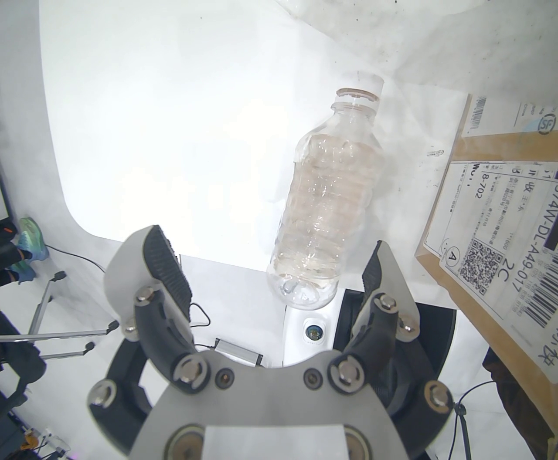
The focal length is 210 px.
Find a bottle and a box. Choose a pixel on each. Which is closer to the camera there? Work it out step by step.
Bottle: at (340, 158), depth ≈ 13.8 cm
Box: at (489, 243), depth ≈ 11.5 cm
Compare the depths: 11.5 < 13.8
Closer: box
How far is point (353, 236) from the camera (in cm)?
16.8
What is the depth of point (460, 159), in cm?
15.3
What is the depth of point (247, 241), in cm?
23.9
